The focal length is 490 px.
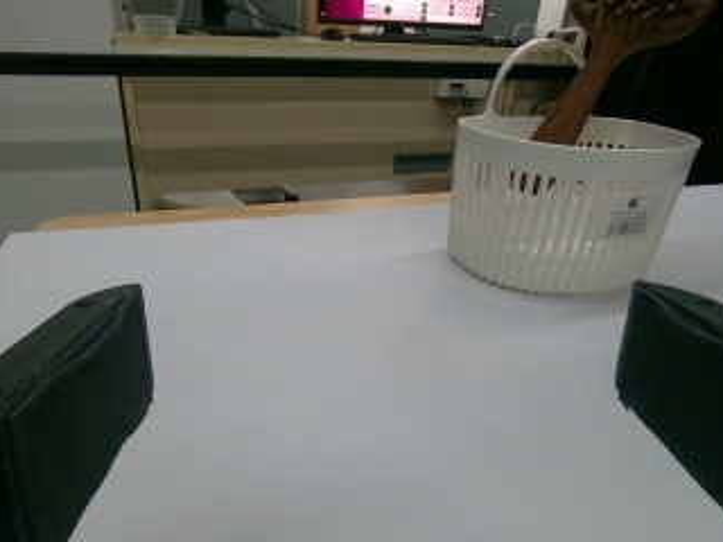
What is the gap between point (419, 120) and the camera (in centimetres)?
158.7

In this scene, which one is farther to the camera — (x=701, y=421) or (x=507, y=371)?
(x=507, y=371)

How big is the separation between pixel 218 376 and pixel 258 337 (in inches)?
1.52

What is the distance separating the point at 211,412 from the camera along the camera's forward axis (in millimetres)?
217

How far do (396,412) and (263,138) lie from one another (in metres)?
1.321

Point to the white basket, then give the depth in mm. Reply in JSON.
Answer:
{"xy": [575, 204], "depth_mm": 304}

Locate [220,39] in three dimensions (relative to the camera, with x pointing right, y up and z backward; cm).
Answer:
(-37.6, 61.6, -127.8)

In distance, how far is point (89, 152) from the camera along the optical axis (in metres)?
1.242

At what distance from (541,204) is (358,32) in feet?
5.267

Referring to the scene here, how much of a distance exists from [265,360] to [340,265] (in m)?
0.124

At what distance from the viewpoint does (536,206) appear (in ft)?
1.023

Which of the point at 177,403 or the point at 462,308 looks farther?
the point at 462,308

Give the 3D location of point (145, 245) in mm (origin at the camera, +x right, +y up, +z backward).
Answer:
(-169, 20, -372)

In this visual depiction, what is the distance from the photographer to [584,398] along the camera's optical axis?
0.246 m

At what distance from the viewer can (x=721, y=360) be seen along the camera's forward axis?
0.074m

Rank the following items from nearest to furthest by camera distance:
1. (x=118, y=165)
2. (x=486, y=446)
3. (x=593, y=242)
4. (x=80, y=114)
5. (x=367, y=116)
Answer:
(x=486, y=446), (x=593, y=242), (x=80, y=114), (x=118, y=165), (x=367, y=116)

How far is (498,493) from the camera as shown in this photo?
19.1cm

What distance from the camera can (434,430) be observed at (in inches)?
8.62
